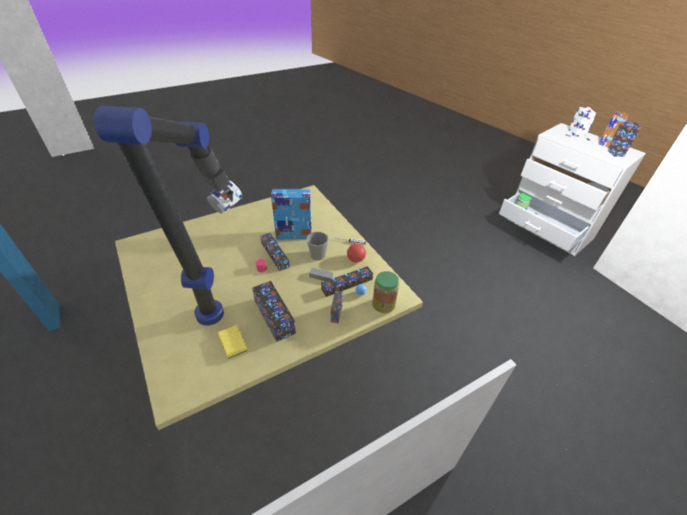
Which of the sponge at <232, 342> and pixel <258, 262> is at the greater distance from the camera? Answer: pixel <258, 262>
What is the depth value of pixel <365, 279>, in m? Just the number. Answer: 1.45
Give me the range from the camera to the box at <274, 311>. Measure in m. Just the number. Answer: 1.25
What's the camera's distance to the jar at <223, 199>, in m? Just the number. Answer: 1.35
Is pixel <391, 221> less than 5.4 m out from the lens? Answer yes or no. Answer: yes
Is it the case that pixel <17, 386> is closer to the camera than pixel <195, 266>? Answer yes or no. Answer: no
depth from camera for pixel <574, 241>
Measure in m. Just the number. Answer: 2.44
